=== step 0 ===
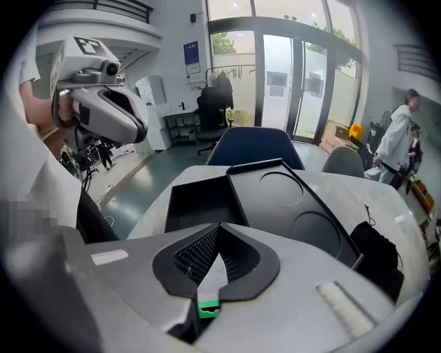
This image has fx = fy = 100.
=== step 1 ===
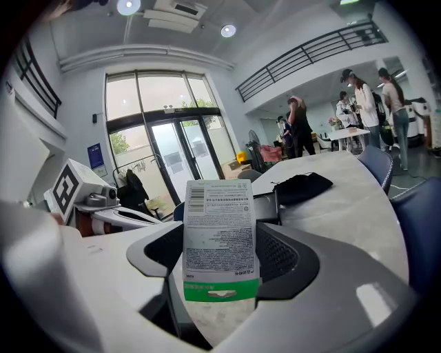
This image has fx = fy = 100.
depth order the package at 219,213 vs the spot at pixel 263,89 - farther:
the spot at pixel 263,89
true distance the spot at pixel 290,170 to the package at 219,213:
71.3 cm
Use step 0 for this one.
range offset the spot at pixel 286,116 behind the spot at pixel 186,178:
151.2 cm
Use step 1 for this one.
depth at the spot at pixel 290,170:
62.0 cm
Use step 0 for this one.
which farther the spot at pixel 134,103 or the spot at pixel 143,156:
the spot at pixel 143,156
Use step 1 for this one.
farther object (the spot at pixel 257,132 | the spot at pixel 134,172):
the spot at pixel 257,132
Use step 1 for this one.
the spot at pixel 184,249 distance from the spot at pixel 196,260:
1.4 cm
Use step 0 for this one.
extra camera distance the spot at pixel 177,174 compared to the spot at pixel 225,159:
111.0 cm
